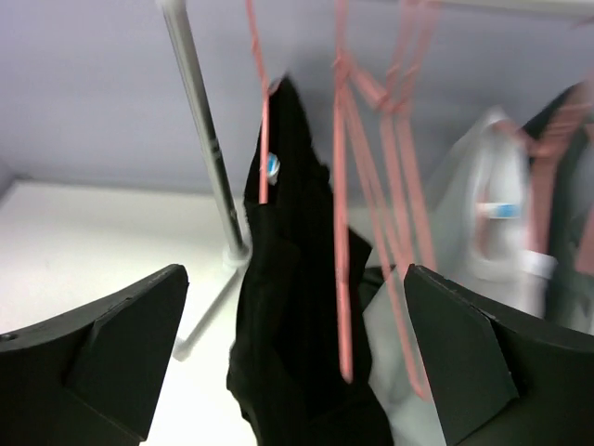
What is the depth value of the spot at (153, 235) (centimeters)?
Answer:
70.1
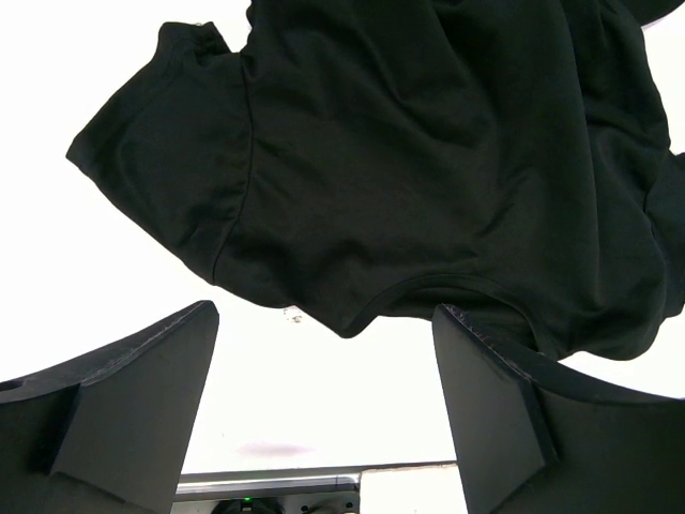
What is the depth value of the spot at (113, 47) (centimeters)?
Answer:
28.4
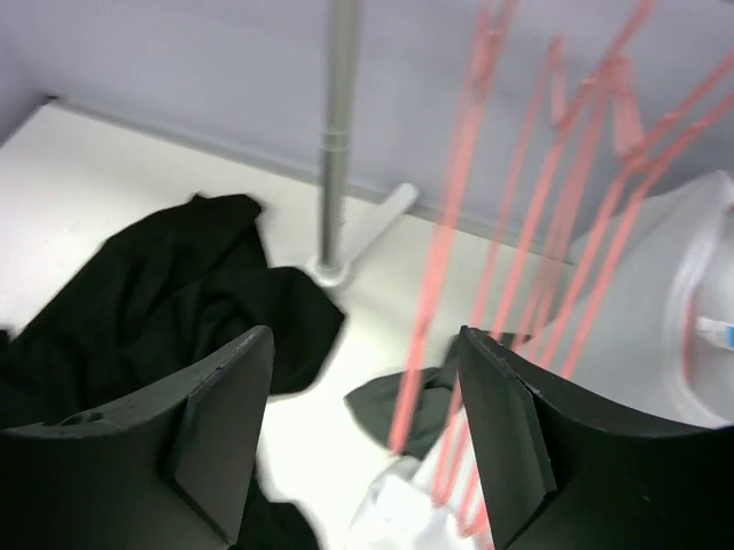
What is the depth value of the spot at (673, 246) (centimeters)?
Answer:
36.3
